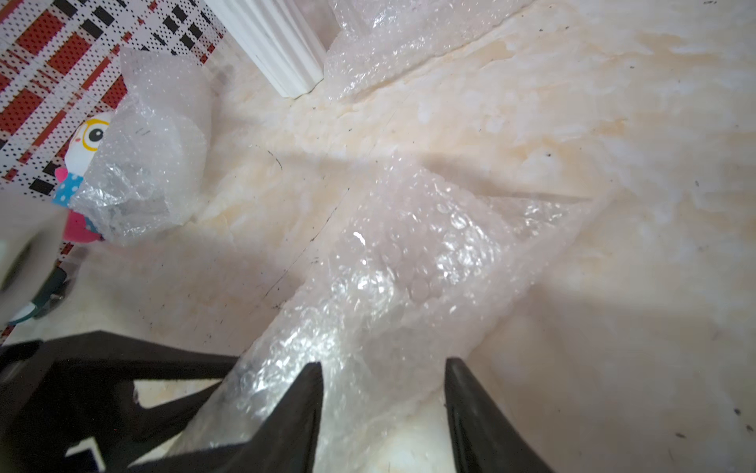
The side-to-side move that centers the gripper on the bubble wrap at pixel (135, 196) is 10.5 in left.
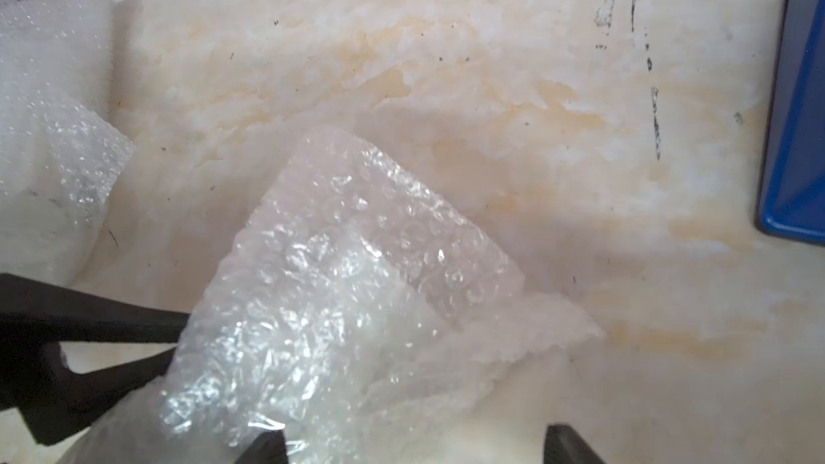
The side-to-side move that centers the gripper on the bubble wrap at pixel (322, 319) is 1.2 in left.
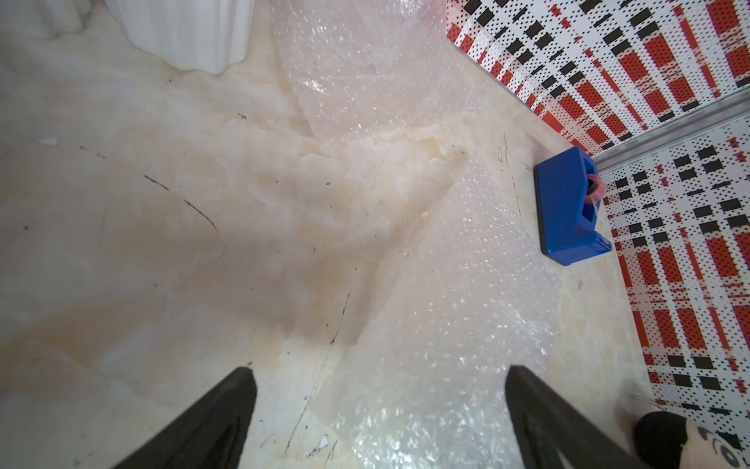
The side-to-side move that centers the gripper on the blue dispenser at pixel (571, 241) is 10.2 in right.
